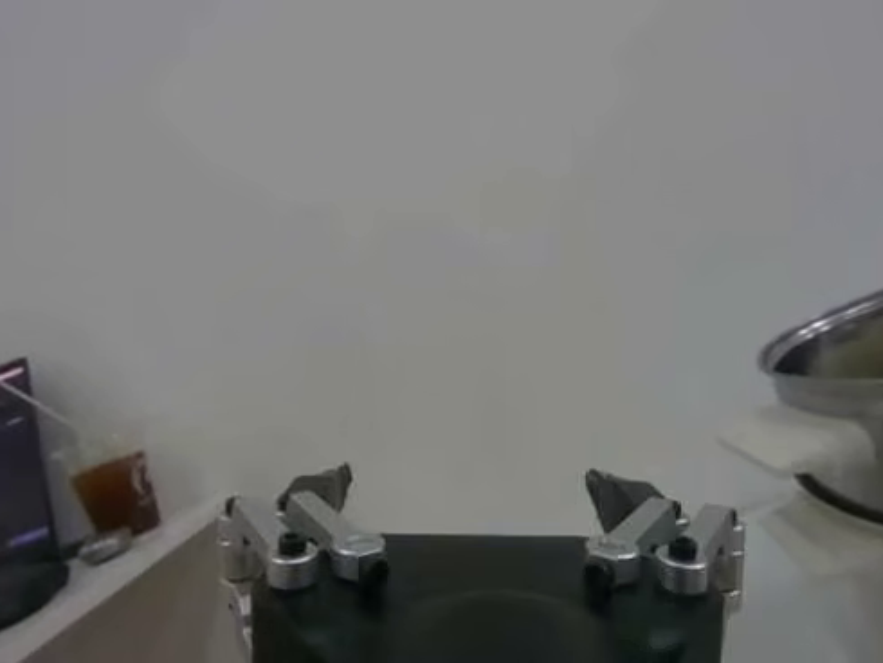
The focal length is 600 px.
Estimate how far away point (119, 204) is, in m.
0.742
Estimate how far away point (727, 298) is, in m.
0.641
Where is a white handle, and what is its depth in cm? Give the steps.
Location: (791, 440)
Endpoints: (719, 440), (869, 440)
Span in the image = 869 - 719 = 150 px
Real span ~ 7.8 cm
Distance = focal length * real span / span in the image = 600 * 7.8 / 150 = 31.2 cm
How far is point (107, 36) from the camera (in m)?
0.737
